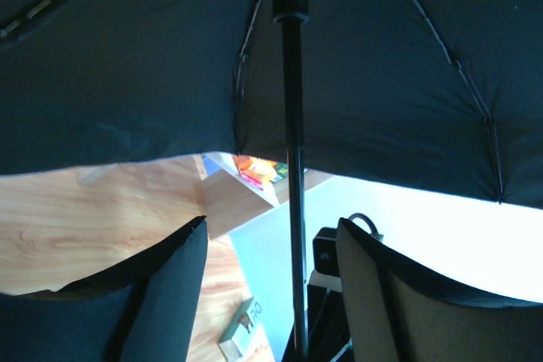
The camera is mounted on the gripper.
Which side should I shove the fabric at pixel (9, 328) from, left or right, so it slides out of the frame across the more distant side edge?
left
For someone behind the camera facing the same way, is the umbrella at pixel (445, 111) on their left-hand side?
no
